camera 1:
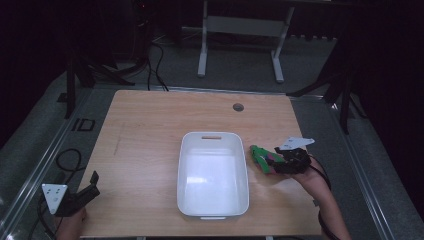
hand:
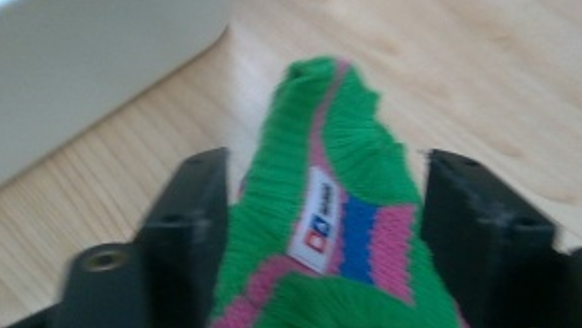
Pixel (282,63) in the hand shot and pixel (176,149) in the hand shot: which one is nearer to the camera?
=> The closer one is pixel (176,149) in the hand shot.
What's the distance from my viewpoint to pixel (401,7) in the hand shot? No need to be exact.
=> 26 cm from the camera.
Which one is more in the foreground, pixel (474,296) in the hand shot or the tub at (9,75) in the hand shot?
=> Closer: pixel (474,296) in the hand shot
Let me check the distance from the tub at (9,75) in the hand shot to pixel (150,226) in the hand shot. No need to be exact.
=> approx 10 cm
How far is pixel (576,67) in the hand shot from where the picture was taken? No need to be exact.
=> Estimated at 27 cm.
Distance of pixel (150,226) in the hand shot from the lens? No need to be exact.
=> About 7 cm from the camera.
